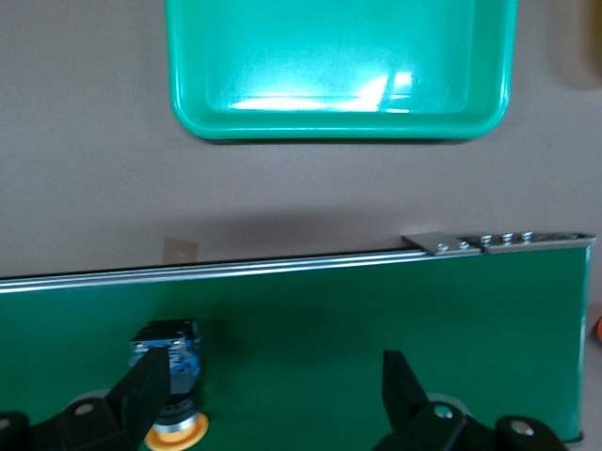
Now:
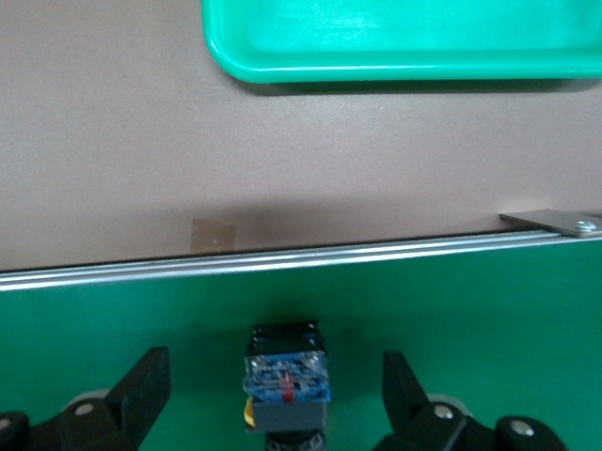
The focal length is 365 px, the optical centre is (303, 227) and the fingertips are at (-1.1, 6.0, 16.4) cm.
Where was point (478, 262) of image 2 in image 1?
[372, 273]
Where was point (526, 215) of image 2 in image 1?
[417, 237]
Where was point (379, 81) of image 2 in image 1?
[307, 135]
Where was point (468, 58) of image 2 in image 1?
[369, 123]
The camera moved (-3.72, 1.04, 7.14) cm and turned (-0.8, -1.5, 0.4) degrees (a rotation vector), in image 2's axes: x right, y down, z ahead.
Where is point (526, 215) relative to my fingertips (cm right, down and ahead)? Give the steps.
Same point in image 1: (417, 237)
Lens distortion: small
With the camera's turn undone = (417, 237) rotated by (0.8, 1.5, -0.4) degrees = (428, 231)
Shift in x = 428 - 526 = -98 px
Pixels from centre = 428 - 303 = 125 px
Depth = (focal length × move right - pixels from centre × move ahead) / shift = (365 × (-3.72) - 125 × 7.14) / (-98) = (-1357.8 - 892.5) / (-98) = -2250.3 / (-98) = 23.0 cm
Right of the camera ≈ 14.2 cm
Down from the camera ≈ -0.7 cm
Offset = (right, down, depth) - fingertips = (14.2, -0.7, 23.0) - (-1.1, 6.0, 16.4) = (15.3, -6.7, 6.6) cm
Between the fingers? no
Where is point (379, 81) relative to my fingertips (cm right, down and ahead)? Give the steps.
Same point in image 1: (307, 135)
Lens distortion: small
With the camera's turn undone = (307, 135) rotated by (0.8, 1.5, -0.4) degrees = (316, 129)
Shift in x = 316 - 379 = -63 px
Pixels from centre = 316 - 303 = 13 px
Depth = (focal length × move right - pixels from centre × move ahead) / shift = (365 × (-3.72) - 13 × 7.14) / (-63) = (-1357.8 - 92.82) / (-63) = -1450.62 / (-63) = 23.0 cm
Right of the camera = (x - centre x) × depth / focal length = (379 - 303) × 23.0 / 365 = 4.8 cm
Down from the camera = (y - centre y) × depth / focal length = (81 - 227) × 23.0 / 365 = -9.2 cm
Offset = (right, down, depth) - fingertips = (4.8, -9.2, 23.0) - (-1.1, 6.0, 16.4) = (5.9, -15.2, 6.6) cm
Between the fingers? no
